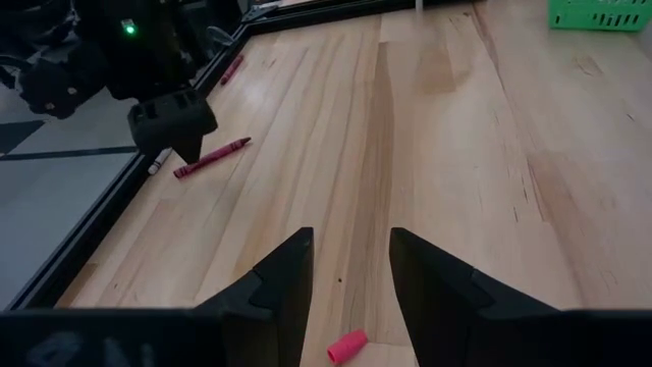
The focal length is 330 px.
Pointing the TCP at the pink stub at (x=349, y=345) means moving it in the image down.
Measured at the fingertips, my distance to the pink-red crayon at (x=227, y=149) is 297 mm.
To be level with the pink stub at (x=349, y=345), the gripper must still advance 56 mm.
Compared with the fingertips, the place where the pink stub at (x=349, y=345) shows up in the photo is lower.
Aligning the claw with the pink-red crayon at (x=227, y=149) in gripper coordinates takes 125 mm to the left and 32 mm down.
